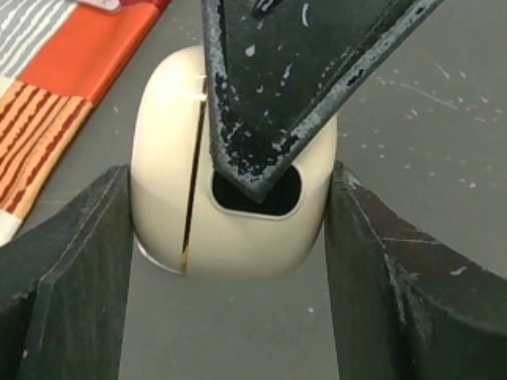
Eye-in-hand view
<question>Along the approach axis only, how far from the fingertips to the placemat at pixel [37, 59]? Give it in mm. No need to be exact.</question>
<answer>Around 256 mm</answer>
<question>Would you need to slide right to line up with the placemat? Reply YES or NO.</question>
<answer>NO</answer>
